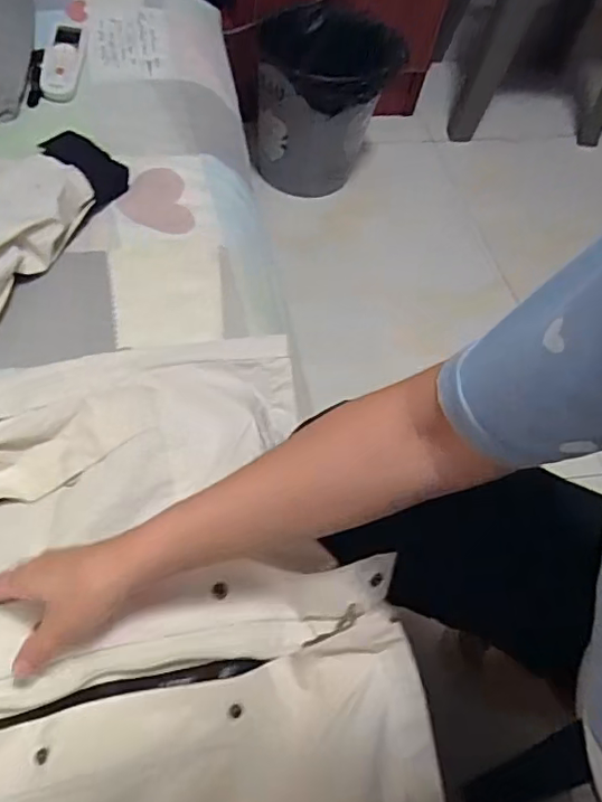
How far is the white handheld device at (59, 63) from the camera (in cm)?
92.8
